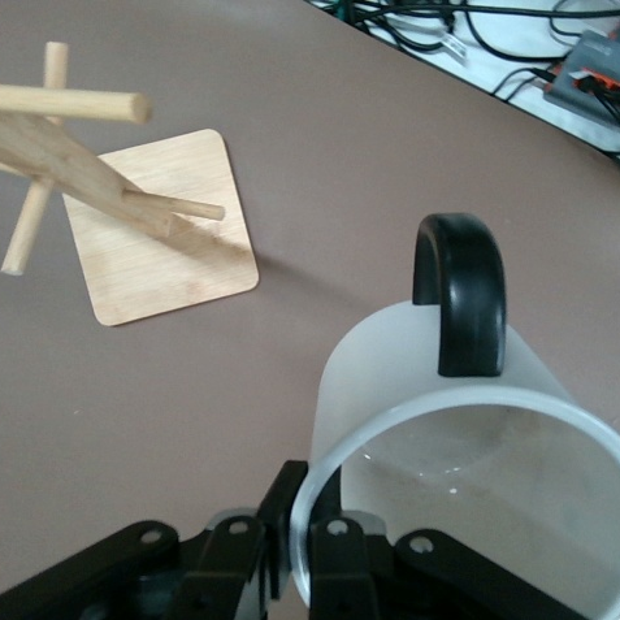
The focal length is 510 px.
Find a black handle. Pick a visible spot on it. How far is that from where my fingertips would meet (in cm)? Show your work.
Where the fingertips would meet: at (306, 507), depth ~ 16.4 cm
Black handle: at (459, 272), depth ~ 13.0 cm
Ahead = object depth - fingertip depth = 13.0 - 16.4 = -3.4 cm
Right of the fingertips ~ 4.2 cm
Down from the fingertips ~ -7.4 cm
Straight-line distance = sqrt(ahead**2 + right**2 + down**2) = sqrt((-3.4)**2 + 4.2**2 + (-7.4)**2) = 9.2 cm
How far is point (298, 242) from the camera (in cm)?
50.0
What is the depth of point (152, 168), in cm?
48.5
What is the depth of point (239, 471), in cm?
49.8
